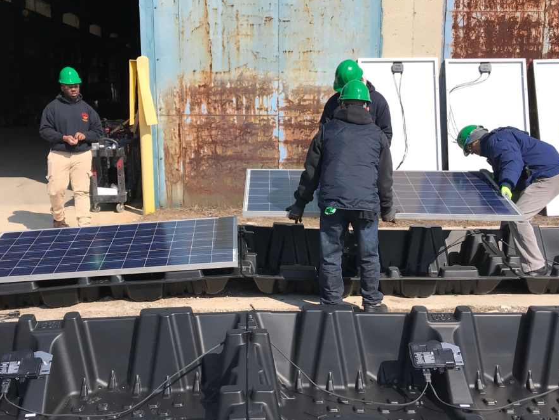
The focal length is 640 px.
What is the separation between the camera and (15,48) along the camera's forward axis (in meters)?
26.7

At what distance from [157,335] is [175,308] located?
0.22 m

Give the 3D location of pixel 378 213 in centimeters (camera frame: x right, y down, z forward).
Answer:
(80, 3, 519)

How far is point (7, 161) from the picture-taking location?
46.7 ft

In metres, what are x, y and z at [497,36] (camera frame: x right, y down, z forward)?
(2.95, -2.34, 8.86)

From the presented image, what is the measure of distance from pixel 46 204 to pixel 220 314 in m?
6.18

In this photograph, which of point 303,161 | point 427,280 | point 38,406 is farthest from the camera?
point 303,161

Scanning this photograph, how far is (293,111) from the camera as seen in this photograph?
8.81 m

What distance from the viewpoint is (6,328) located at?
13.5 feet

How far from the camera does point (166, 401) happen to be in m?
4.08

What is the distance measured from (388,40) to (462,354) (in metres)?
5.57

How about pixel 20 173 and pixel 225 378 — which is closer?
pixel 225 378

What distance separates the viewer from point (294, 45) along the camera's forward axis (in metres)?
8.66

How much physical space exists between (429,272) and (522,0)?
4.75 m

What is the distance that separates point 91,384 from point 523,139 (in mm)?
4344

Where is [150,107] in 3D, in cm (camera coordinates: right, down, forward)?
(-169, -134, 843)

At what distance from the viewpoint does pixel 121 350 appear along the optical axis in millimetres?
4227

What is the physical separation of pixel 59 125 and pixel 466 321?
5.05 m

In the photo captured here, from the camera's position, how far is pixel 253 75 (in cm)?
872

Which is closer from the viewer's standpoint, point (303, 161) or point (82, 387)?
point (82, 387)

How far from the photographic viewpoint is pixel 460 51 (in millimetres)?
8863

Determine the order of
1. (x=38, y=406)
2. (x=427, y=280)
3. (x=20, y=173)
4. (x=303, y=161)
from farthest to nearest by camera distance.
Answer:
(x=20, y=173) → (x=303, y=161) → (x=427, y=280) → (x=38, y=406)

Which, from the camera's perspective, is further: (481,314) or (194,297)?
(194,297)
